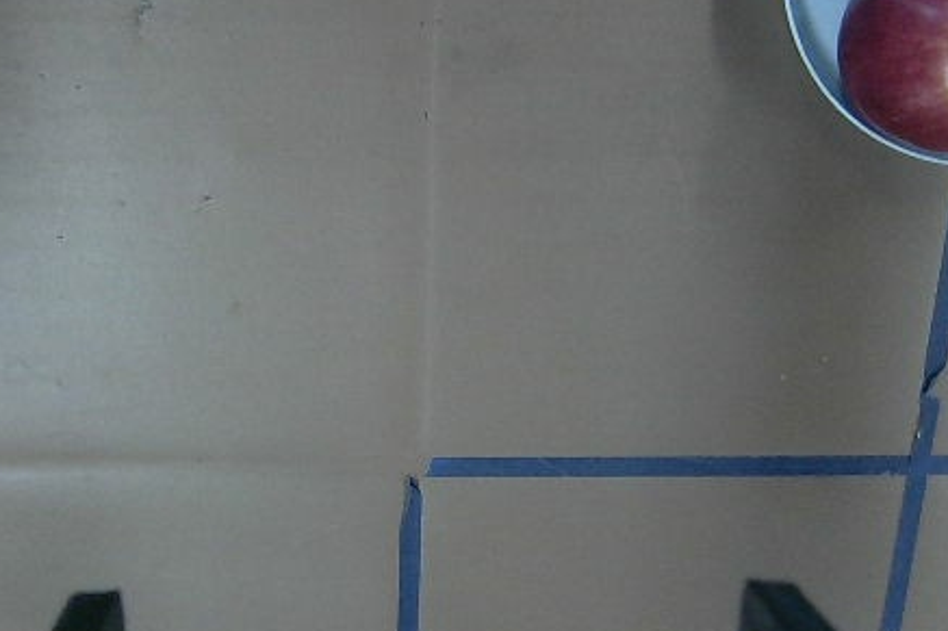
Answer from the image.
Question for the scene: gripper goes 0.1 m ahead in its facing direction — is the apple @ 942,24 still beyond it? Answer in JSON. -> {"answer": true}
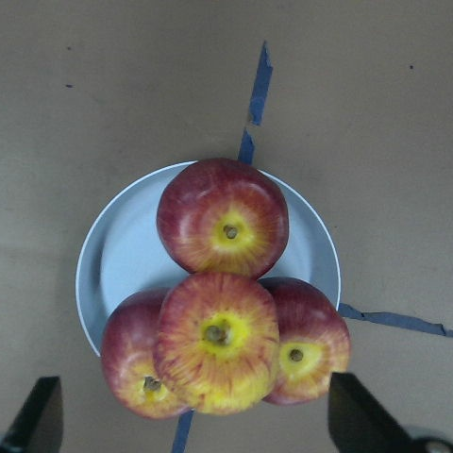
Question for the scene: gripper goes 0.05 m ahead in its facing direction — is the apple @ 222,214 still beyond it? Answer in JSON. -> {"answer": true}
